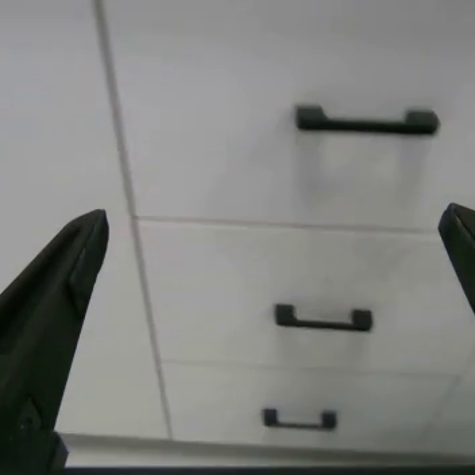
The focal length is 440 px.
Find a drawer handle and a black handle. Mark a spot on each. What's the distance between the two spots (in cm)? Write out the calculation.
Drawer handle: pixel (418, 123), depth ≈ 32.1 cm
Black handle: pixel (271, 423), depth ≈ 59.7 cm
Difference across the image ≈ 34.0 cm
Depth difference = 59.7 − 32.1 = 27.6 cm
Straight-line distance = √(difference across the image² + depth difference²) = √(34.0² + 27.6²) = 43.8 cm
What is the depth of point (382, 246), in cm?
41.1
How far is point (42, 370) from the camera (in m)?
0.087
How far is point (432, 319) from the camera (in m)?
0.475
